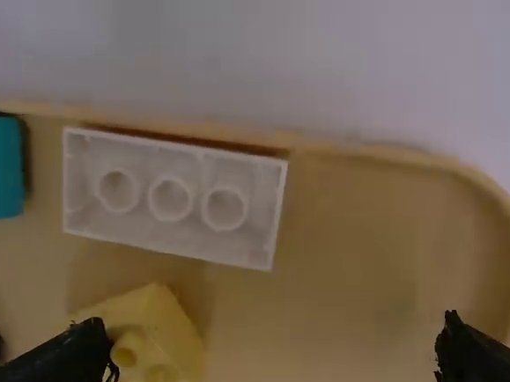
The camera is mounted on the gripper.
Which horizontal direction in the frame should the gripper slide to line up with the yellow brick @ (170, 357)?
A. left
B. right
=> A
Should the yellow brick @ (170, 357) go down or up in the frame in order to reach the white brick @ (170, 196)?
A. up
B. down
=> A
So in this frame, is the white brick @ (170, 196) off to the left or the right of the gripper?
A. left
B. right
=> A
